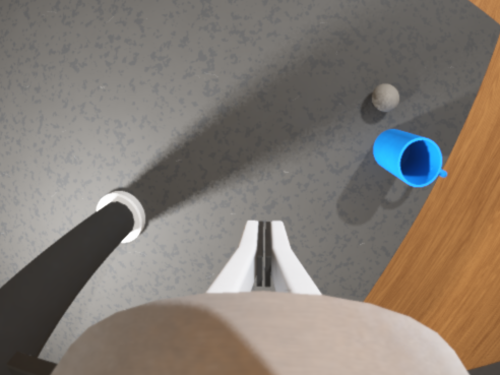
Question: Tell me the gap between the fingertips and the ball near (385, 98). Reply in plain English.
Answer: The distance separating the ball near (385, 98) from the fingertips is 37.1 cm.

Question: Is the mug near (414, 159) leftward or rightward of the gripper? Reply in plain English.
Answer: With respect to the fingers, the mug near (414, 159) is located on the right.

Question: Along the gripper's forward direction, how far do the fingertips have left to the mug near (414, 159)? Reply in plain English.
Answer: Ignoring sideways offset, the mug near (414, 159) is ahead of the fingertips along the tool axis by 33.3 cm.

